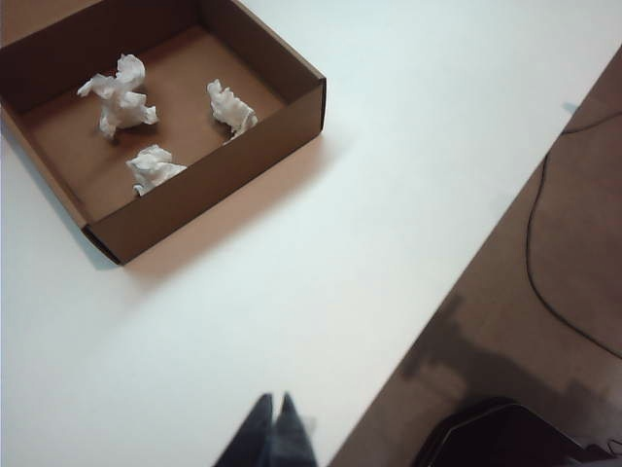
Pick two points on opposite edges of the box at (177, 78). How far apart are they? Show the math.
True size ≈ 20.2 cm
Edge pixels: (41, 171), (261, 22)
Apparent size = √((261 - 41)² + (171 - 22)²) = 266 px
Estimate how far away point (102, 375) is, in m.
0.300
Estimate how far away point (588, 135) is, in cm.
133.0
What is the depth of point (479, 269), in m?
1.132
